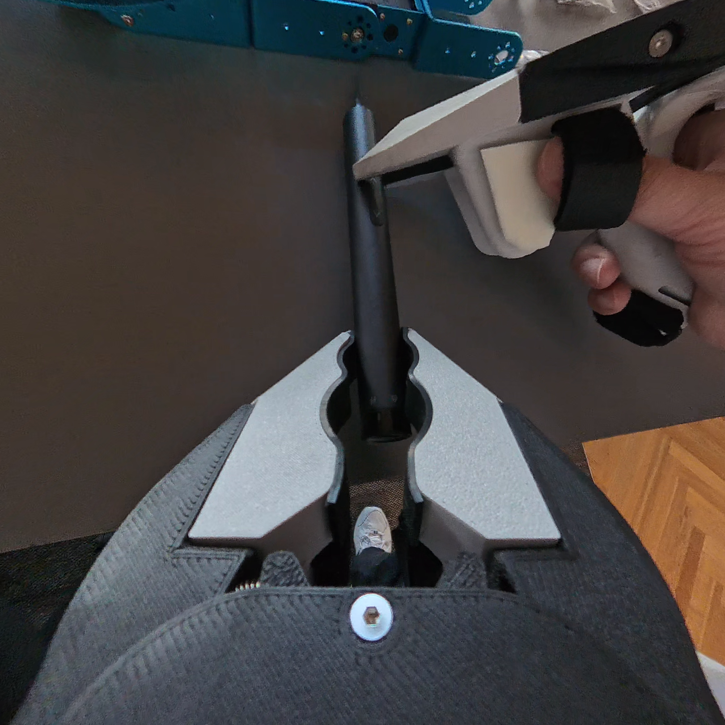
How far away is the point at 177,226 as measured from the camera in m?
0.153

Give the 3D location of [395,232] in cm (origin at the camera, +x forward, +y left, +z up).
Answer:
(17.7, -1.7, 6.4)

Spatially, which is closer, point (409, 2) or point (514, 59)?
point (409, 2)

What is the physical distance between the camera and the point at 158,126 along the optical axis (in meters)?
0.164

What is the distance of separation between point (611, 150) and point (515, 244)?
4.0cm

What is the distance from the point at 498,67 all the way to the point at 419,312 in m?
0.173

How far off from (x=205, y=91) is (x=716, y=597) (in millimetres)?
2125

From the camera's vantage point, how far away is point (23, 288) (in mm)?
134

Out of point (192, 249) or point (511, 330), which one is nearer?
point (192, 249)

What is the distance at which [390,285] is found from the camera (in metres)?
0.133

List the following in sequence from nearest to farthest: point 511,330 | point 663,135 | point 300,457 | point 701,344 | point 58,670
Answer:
1. point 58,670
2. point 300,457
3. point 663,135
4. point 511,330
5. point 701,344

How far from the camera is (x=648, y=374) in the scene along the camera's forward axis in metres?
0.188

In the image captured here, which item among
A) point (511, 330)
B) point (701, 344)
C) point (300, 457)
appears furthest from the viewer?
point (701, 344)

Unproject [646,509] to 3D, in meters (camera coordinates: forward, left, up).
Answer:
(1.353, -1.120, -0.580)

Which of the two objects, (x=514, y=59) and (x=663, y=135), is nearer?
(x=663, y=135)

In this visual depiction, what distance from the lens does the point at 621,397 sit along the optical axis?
0.591 feet

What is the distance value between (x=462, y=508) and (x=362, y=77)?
22.7 cm

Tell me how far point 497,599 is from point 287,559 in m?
0.033

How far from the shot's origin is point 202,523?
0.068 metres

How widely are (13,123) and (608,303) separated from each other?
25.6 centimetres

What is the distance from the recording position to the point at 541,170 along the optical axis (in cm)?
12.5

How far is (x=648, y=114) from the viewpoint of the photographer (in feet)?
0.397

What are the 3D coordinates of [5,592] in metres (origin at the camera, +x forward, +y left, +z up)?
(0.876, 0.822, -0.532)
